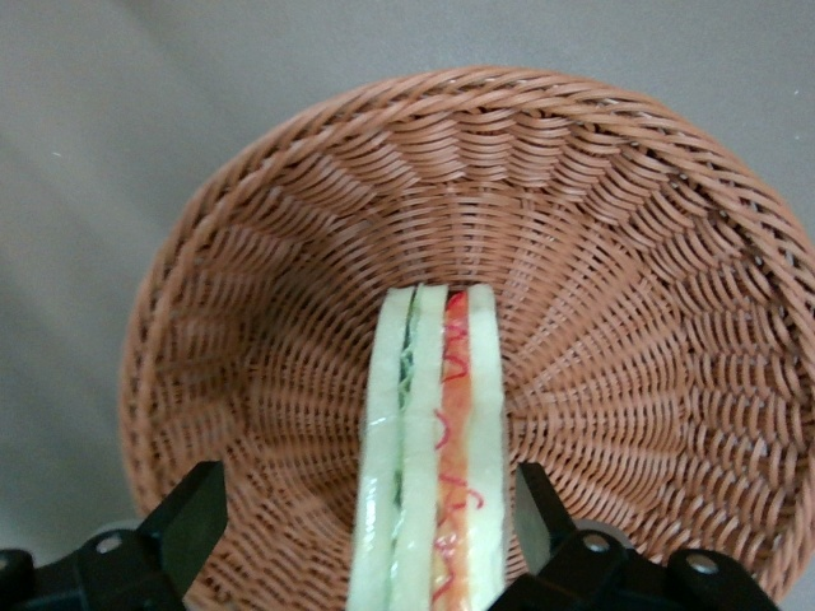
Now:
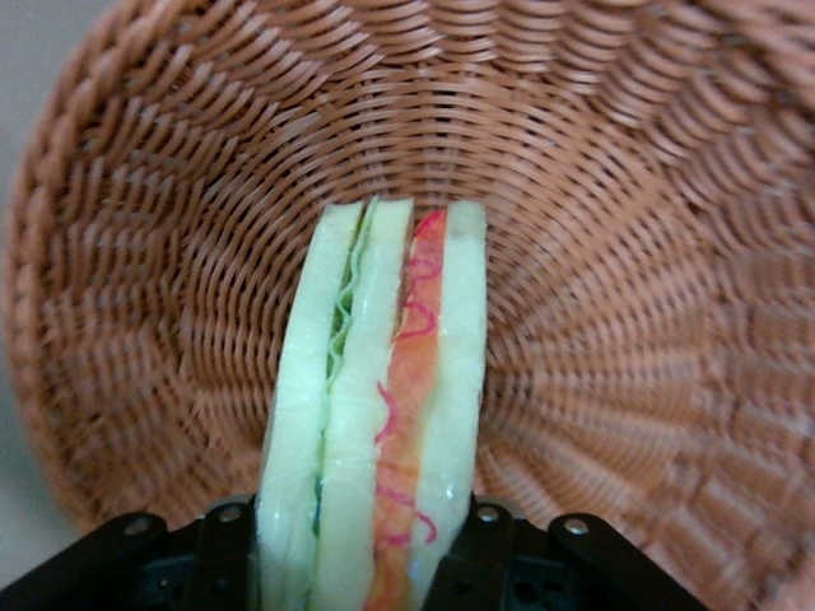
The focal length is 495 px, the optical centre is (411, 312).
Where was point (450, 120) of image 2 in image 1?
[474, 225]
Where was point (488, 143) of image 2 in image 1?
[504, 241]
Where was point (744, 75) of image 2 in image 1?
[690, 199]
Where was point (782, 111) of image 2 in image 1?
[719, 222]
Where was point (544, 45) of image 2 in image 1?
[544, 171]
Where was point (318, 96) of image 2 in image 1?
[368, 208]
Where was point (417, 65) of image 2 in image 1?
[446, 183]
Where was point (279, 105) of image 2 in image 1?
[337, 215]
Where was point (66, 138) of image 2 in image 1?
[187, 260]
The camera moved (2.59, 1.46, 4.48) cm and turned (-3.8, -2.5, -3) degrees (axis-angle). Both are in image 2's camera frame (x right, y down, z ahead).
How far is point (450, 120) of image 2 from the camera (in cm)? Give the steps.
Match in image 1: (474, 225)
Lens distortion: small
With the camera's turn undone = (474, 225) rotated by (3.8, 2.5, 3) degrees = (503, 194)
Disparity in y = 194 - 120 = 74 px
Pixels from centre = 194 - 312 = -118 px
Depth = (focal length · move down - pixels from centre · move ahead) / disparity = (495 · 1.46 - (-118) · 4.48) / 74 = (722.7 - (-528.64)) / 74 = 1251.34 / 74 = 16.9 cm
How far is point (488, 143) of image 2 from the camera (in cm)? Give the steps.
Match in image 1: (504, 241)
Lens distortion: small
With the camera's turn undone = (504, 241) rotated by (3.8, 2.5, 3) degrees = (532, 212)
Disparity in y = 212 - 143 = 69 px
Pixels from centre = 212 - 312 = -100 px
Depth = (focal length · move down - pixels from centre · move ahead) / disparity = (495 · 1.46 - (-100) · 4.48) / 69 = (722.7 - (-448)) / 69 = 1170.7 / 69 = 17.0 cm
